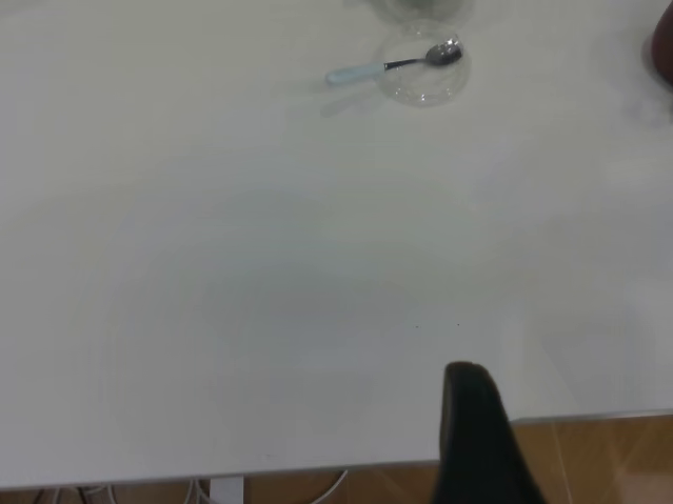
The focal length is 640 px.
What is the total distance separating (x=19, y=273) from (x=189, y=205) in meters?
0.14

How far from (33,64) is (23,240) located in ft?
0.60

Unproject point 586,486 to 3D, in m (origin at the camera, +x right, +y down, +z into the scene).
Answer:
(0.466, 0.439, 1.205)

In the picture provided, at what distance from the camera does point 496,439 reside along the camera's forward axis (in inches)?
3.76

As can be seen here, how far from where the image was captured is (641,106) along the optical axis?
22.43 inches

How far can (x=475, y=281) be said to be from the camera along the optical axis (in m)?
0.50

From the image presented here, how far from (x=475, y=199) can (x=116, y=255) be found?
0.962 feet

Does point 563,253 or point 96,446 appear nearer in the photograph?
point 96,446

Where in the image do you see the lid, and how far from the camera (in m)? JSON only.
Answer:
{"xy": [423, 79], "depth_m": 0.588}

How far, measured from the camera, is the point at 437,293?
0.50 m

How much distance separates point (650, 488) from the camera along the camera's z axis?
120.6 centimetres

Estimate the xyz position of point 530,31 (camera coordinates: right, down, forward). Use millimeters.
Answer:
(181, -207, 610)

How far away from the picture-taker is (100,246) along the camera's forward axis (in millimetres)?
519

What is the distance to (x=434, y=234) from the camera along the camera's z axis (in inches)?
20.44

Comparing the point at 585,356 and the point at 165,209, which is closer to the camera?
the point at 585,356

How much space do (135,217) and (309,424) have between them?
222 millimetres

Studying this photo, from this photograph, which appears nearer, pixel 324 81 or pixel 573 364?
pixel 573 364

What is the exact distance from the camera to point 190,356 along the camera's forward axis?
1.570 ft
